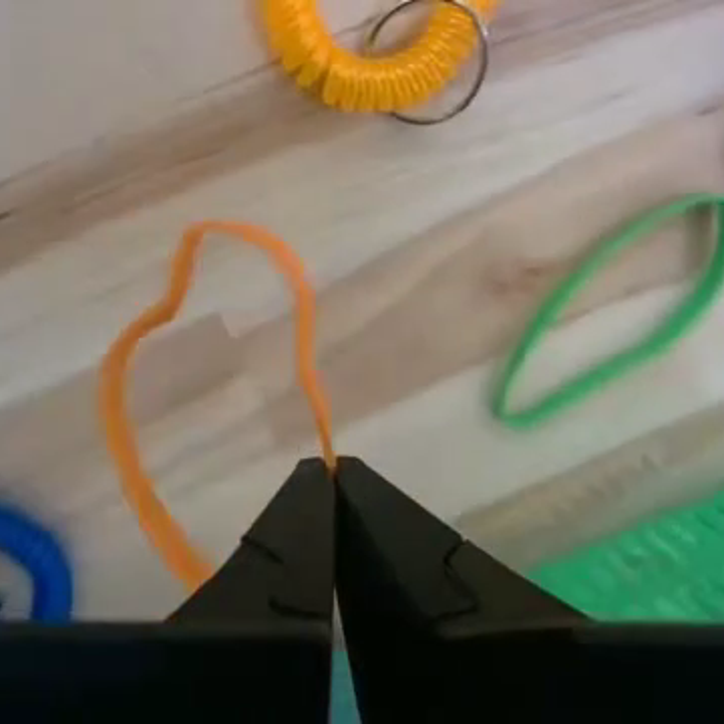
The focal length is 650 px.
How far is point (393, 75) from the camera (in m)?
0.127
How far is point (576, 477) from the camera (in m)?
0.192
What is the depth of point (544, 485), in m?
0.191
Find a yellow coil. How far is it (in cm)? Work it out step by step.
Location: (385, 83)
Opposite edges: (277, 55), (466, 58)
Apparent span = √((466 - 277)² + (58 - 55)²) = 189 px
Real span ≈ 3.8 cm
Distance = focal length × real span / apparent span = 650 × 3.8 / 189 = 13.1 cm
